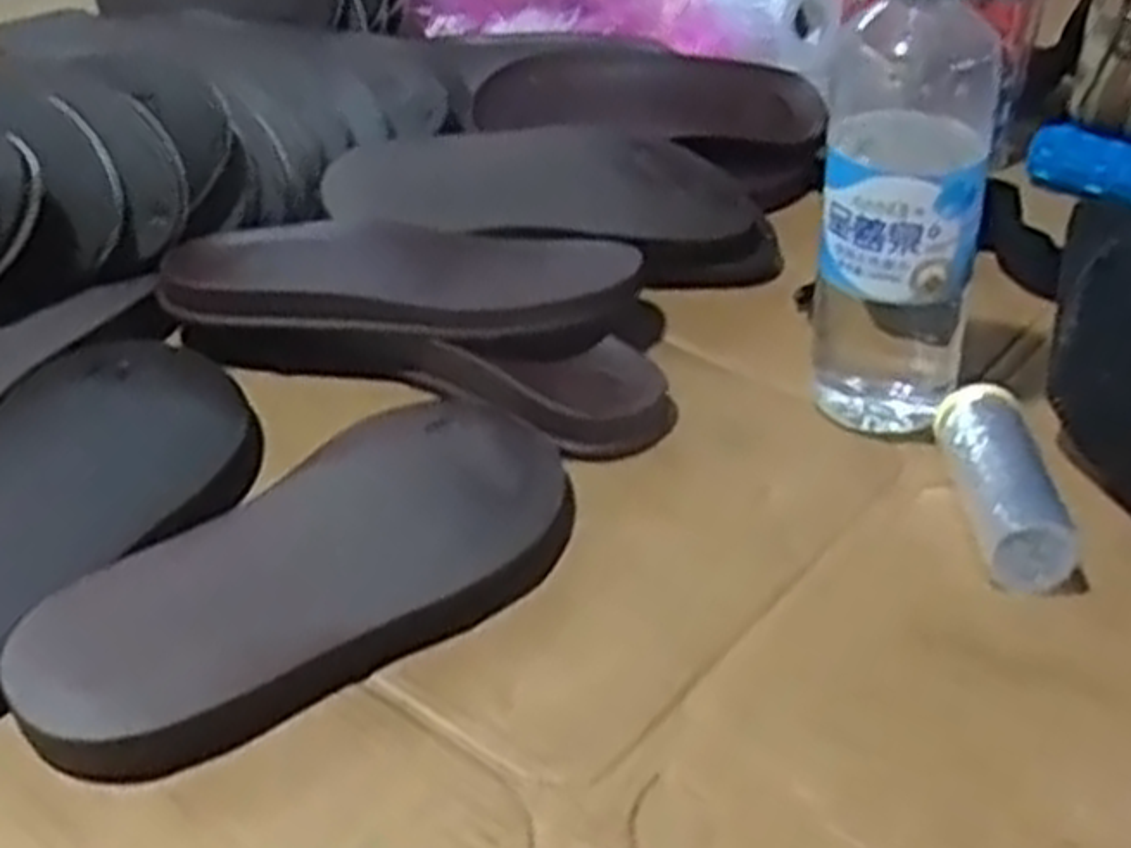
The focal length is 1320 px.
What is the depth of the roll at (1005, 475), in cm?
51.0
